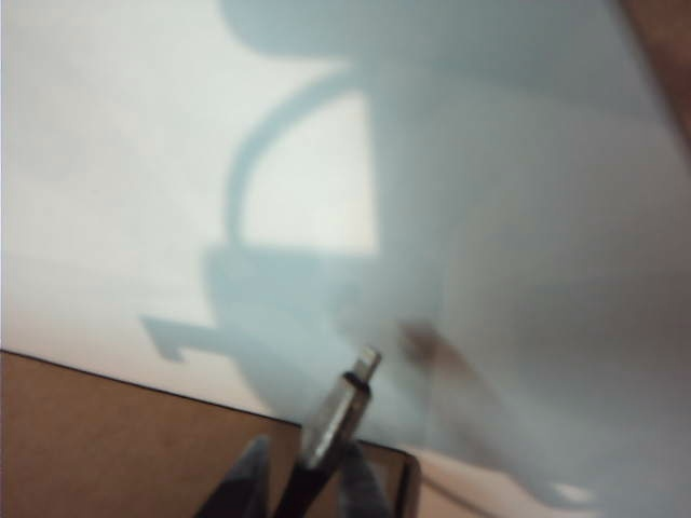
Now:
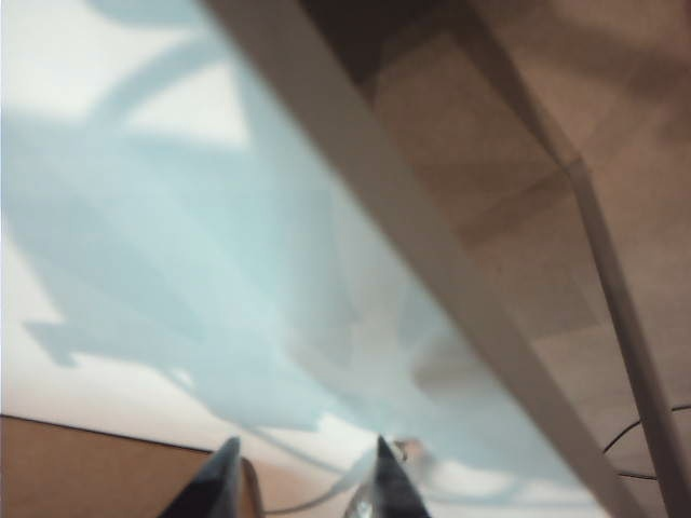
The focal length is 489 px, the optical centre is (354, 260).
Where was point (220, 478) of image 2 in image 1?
on the gripper
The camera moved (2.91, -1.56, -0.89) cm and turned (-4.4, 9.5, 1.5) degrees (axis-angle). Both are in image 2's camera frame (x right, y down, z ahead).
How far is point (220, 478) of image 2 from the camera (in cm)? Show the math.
In image 1: it moves with the camera, so can't triangulate
Estimated depth ≈ 8.2 cm
